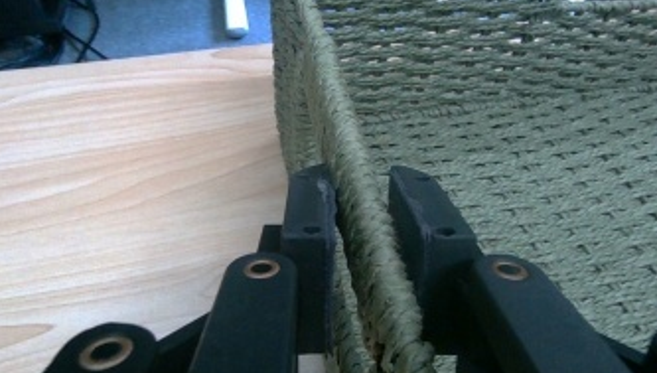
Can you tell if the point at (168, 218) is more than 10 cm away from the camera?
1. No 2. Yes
2. Yes

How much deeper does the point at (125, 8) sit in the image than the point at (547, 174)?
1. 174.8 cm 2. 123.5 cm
2. 123.5 cm

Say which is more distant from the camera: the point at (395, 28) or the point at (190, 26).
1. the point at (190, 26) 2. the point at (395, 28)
1. the point at (190, 26)

